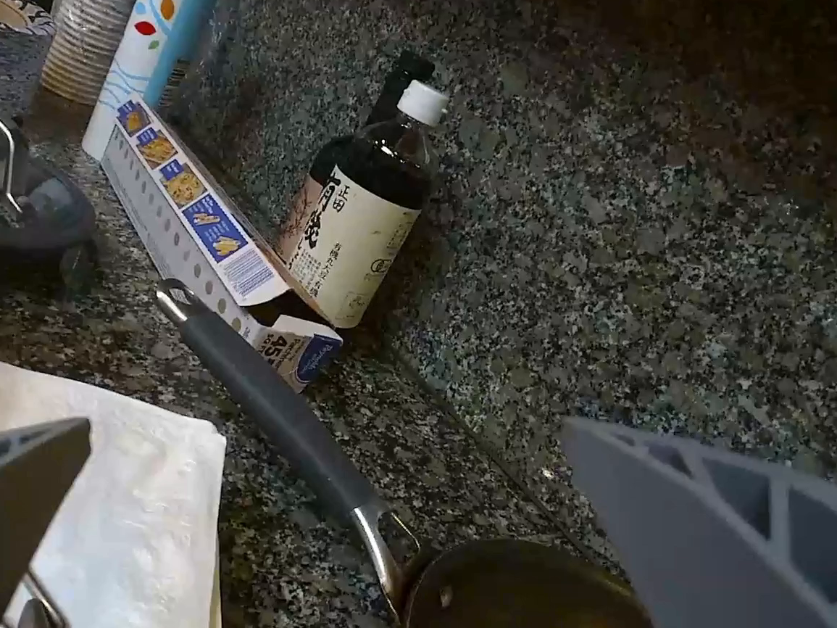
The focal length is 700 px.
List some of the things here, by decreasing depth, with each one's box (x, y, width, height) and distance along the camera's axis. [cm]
1. soy sauce bottle: [278, 50, 157, 213]; 53.2 cm
2. soy sauce bottle: [283, 80, 163, 249]; 46.8 cm

